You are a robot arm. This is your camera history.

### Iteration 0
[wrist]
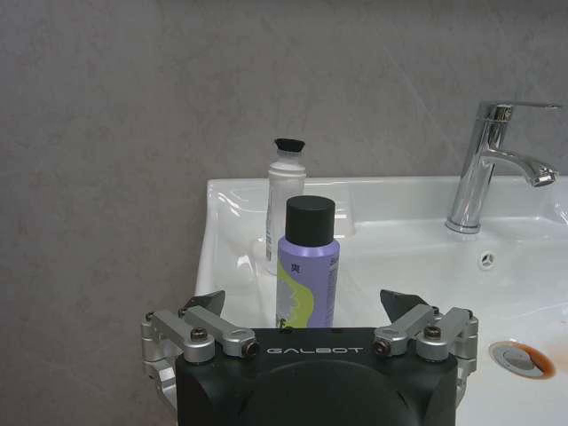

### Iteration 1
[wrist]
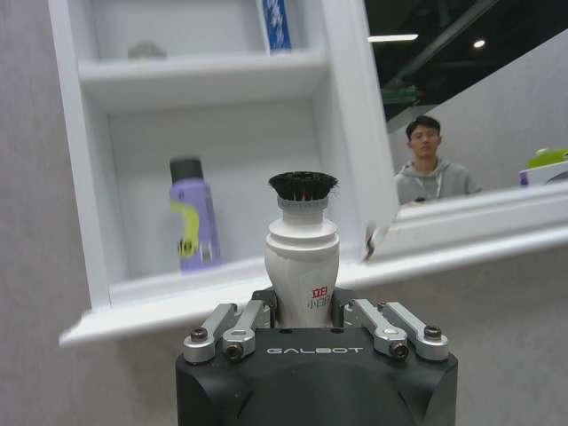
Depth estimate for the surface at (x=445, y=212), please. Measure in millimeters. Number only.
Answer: 388
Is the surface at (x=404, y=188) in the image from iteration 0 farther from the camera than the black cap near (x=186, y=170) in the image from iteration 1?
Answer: Yes.
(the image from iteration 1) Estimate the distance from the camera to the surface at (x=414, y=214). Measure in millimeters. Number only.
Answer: 384
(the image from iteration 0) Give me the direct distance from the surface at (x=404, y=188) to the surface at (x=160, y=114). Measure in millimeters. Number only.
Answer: 382
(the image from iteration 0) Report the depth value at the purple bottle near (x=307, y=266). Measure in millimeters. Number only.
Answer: 233
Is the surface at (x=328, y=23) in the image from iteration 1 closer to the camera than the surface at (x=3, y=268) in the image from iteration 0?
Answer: Yes.
